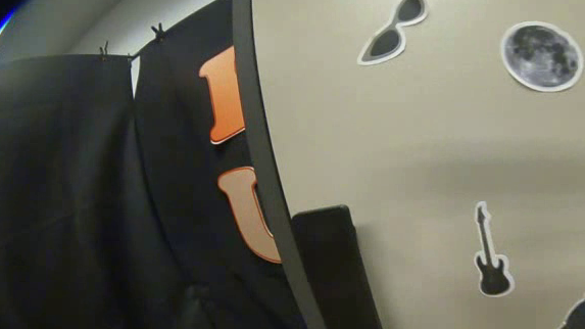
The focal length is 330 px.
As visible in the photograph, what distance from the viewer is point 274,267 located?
813 mm

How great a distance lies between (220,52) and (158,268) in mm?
689

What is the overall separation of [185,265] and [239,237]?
8.97 inches

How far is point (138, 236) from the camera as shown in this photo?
3.004 feet

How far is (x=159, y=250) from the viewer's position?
0.926 meters

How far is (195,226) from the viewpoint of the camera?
932mm

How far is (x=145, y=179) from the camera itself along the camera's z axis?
99.3 cm

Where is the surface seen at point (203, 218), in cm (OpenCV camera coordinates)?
(-25.5, 15.4, 91.3)

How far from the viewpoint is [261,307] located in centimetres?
86.3

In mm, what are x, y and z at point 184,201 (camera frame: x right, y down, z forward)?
(-320, 103, 940)

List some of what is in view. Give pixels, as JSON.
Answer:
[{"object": "booth wall", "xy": [58, 245]}, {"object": "black handle", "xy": [347, 301]}, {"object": "moon", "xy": [542, 57]}, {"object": "guitar", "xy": [487, 264]}, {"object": "cabinet door", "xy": [528, 194]}]

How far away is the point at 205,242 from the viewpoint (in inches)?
36.67

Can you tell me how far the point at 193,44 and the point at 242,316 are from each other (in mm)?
902

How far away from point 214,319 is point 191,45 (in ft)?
2.969

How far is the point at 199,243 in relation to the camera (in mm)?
931
